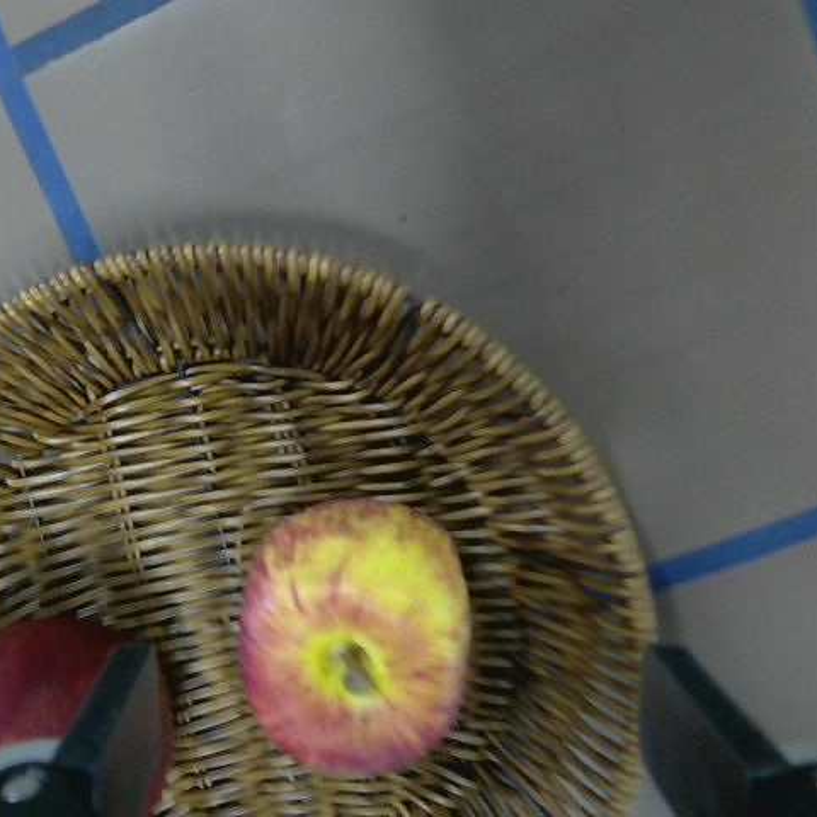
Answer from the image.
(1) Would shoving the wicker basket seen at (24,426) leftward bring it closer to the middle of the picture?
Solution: no
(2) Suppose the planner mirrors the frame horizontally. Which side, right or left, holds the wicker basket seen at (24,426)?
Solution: right
